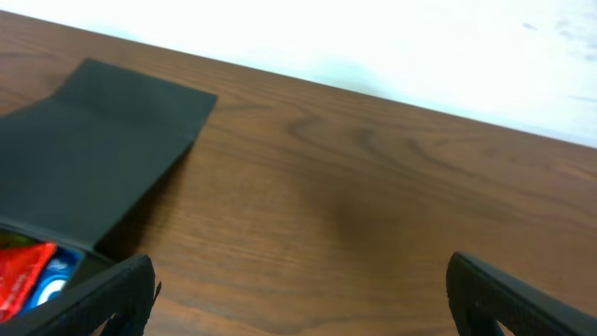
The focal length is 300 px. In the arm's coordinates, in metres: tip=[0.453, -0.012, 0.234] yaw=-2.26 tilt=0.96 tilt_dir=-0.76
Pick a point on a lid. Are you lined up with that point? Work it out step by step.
Lid: at (91, 143)
Going straight down, the gripper lands at: (270, 323)
Error right in the image ≈ -0.218 m
Error up in the image ≈ 0.181 m
Image right, in the arm's axes = (cos(yaw), sin(yaw)) = (cos(-2.26), sin(-2.26)) = (-0.636, -0.772)
Image up, in the arm's axes = (-sin(yaw), cos(yaw)) = (0.772, -0.636)
Move = error right · image right + error up · image up = -0.218 · (-0.636, -0.772) + 0.181 · (0.772, -0.636) = (0.278, 0.053) m
New position = tip + move = (0.453, -0.012) + (0.278, 0.053) = (0.731, 0.041) m
Length of the move = √(0.278² + 0.053²) = 0.283 m
Lined up (within 0.02 m)? 0.283 ≥ 0.02, so no
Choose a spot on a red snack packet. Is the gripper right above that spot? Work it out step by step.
Red snack packet: at (23, 260)
Going straight down, the gripper lands at: (270, 323)
Error right in the image ≈ -0.216 m
Error up in the image ≈ 0.041 m
Image right, in the arm's axes = (cos(yaw), sin(yaw)) = (cos(-2.26), sin(-2.26)) = (-0.636, -0.772)
Image up, in the arm's axes = (-sin(yaw), cos(yaw)) = (0.772, -0.636)
Move = error right · image right + error up · image up = -0.216 · (-0.636, -0.772) + 0.041 · (0.772, -0.636) = (0.169, 0.141) m
New position = tip + move = (0.453, -0.012) + (0.169, 0.141) = (0.622, 0.129) m
Length of the move = √(0.169² + 0.141²) = 0.220 m
Lined up (within 0.02 m)? 0.220 ≥ 0.02, so no
